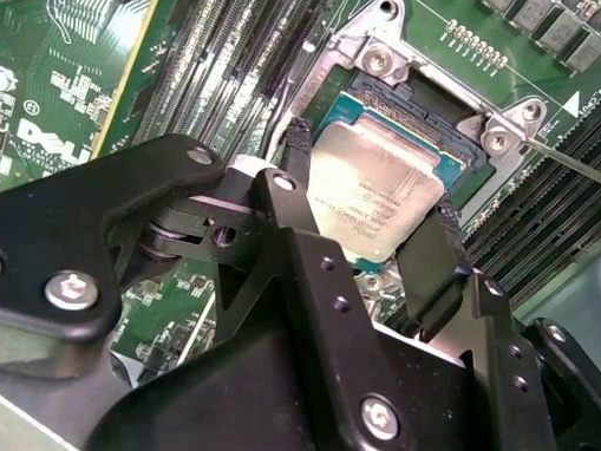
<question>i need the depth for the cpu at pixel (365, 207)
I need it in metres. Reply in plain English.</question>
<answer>Seen from the camera, the cpu at pixel (365, 207) lies at a depth of 0.15 m.</answer>
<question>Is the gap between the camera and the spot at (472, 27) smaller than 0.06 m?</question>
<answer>no</answer>
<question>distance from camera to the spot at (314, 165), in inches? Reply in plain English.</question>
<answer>Looking through the camera, the spot at (314, 165) is about 5 in away.</answer>
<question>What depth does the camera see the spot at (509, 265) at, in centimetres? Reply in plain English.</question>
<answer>The camera is separated from the spot at (509, 265) by 18 cm.</answer>
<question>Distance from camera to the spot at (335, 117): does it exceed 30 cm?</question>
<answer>no</answer>
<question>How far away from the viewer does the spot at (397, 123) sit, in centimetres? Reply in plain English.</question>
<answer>From where the picture was taken, the spot at (397, 123) is about 14 cm away.</answer>
